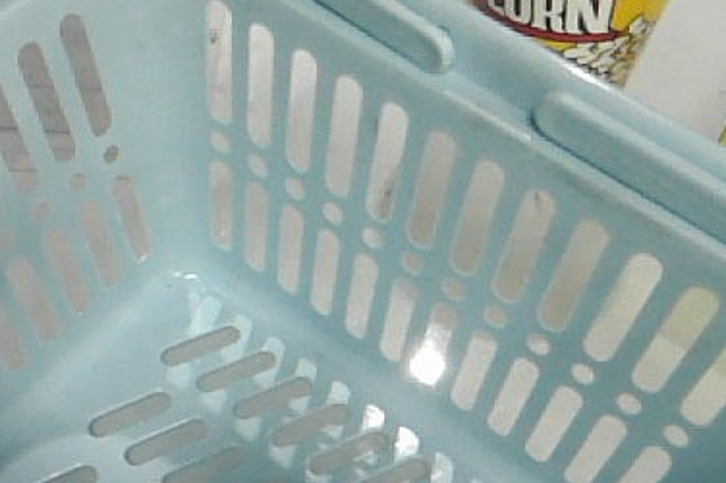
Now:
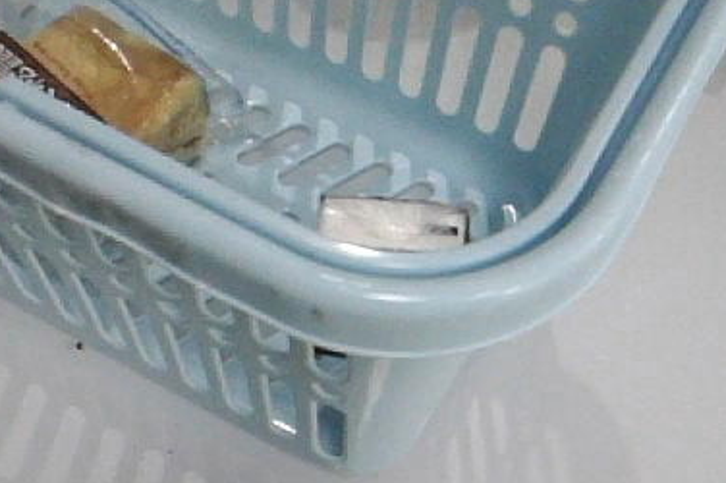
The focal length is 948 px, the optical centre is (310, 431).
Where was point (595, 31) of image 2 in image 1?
[708, 458]
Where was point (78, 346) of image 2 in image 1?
out of view
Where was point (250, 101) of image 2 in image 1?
[331, 397]
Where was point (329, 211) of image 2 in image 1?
out of view
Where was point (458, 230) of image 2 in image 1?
out of view
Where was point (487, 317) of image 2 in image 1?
out of view
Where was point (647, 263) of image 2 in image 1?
out of view
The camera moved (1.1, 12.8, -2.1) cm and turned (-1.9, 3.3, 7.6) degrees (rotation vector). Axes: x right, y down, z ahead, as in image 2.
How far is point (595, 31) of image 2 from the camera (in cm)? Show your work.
In image 1: (708, 458)
Lens distortion: small
Without the rotation = (708, 458) rotated by (1.9, -3.3, -7.6) degrees = (644, 378)
Parallax in y = 378 - 31 = 347 px
Pixels from centre = 378 - 431 = -53 px
Depth = (focal length * move down - pixels from centre * move ahead) / parallax = (948 * 12.8 - (-53) * (-2.1)) / 347 = (12134.4 - 111.3) / 347 = 12023.1 / 347 = 34.6 cm
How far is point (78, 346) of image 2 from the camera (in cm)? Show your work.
In image 1: out of view, so can't triangulate
Estimated depth ~ 40.3 cm
